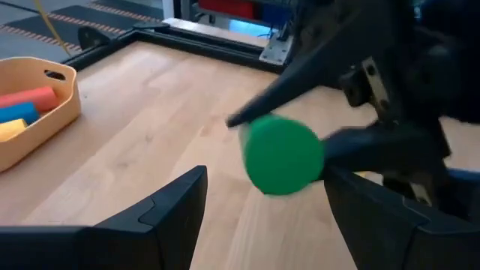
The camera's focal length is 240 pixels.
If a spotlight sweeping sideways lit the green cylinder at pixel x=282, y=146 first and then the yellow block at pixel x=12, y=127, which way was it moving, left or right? left
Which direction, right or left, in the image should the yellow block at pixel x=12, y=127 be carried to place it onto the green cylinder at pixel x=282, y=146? right
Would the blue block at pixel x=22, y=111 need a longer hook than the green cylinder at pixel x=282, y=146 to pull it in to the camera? yes
